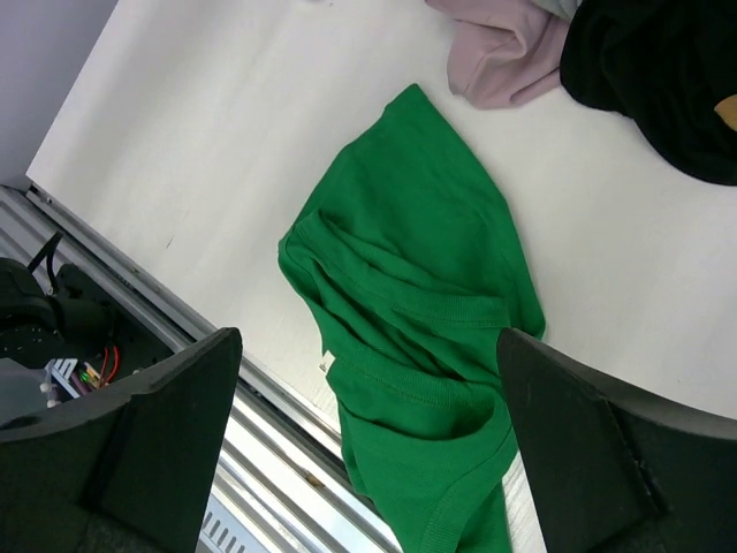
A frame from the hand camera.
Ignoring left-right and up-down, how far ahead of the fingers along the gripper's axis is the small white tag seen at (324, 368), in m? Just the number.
0.103
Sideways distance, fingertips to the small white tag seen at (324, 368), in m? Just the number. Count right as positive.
-0.038
